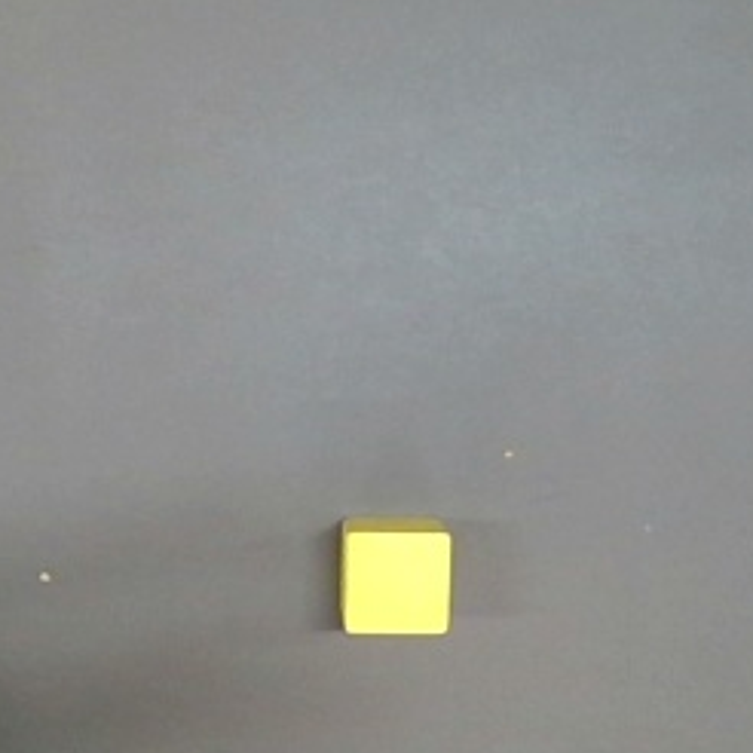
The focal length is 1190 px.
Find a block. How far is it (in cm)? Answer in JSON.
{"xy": [396, 580], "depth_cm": 57.2}
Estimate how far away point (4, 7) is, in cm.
57.6
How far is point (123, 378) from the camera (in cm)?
59.7
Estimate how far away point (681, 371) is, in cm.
59.9
